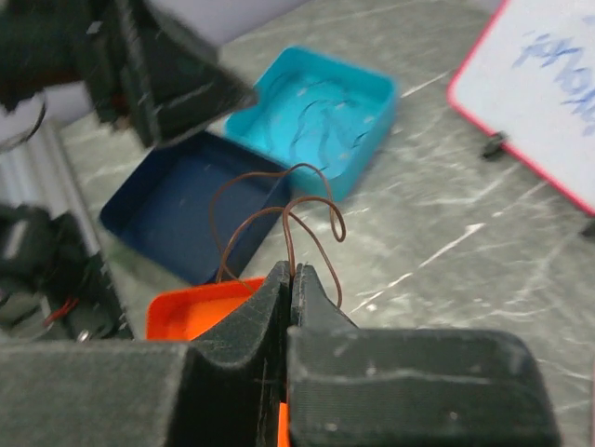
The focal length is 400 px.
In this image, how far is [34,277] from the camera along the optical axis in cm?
42.9

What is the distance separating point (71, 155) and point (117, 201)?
18.3 centimetres

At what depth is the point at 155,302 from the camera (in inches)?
17.78

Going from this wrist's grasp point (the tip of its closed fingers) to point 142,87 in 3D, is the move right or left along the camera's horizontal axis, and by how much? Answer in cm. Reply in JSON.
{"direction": "left", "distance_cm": 8.0}

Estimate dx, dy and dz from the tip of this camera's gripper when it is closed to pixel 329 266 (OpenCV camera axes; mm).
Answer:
(40, 36, 351)

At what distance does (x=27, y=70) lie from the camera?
0.675 feet

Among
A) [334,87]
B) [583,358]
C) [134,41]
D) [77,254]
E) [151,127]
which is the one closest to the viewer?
[134,41]

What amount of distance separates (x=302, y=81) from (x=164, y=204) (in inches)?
11.18

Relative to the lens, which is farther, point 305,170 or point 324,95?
point 324,95

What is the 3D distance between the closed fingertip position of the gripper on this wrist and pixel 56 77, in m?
0.17

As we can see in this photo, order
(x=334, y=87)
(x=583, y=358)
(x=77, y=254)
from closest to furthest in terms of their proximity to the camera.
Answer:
(x=583, y=358) → (x=77, y=254) → (x=334, y=87)

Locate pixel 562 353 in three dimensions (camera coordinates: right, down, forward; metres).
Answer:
(0.287, 0.140, 0.422)

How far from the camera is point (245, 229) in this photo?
48.1cm

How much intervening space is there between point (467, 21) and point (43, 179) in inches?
28.20

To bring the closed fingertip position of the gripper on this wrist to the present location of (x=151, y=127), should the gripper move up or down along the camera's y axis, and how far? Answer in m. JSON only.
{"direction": "up", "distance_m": 0.072}

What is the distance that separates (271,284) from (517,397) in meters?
0.09

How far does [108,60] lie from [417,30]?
0.58 m

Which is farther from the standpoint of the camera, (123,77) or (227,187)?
(227,187)

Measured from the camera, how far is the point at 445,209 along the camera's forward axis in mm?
513

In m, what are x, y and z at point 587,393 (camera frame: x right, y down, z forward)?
(0.300, 0.176, 0.403)

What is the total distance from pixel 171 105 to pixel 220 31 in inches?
21.00

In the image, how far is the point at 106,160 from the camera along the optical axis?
2.051 feet

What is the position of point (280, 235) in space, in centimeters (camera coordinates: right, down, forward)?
(-2.2, 1.5, 52.9)

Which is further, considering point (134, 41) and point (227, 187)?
point (227, 187)

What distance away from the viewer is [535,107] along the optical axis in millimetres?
478

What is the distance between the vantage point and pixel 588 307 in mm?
437

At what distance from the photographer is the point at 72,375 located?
0.03 meters
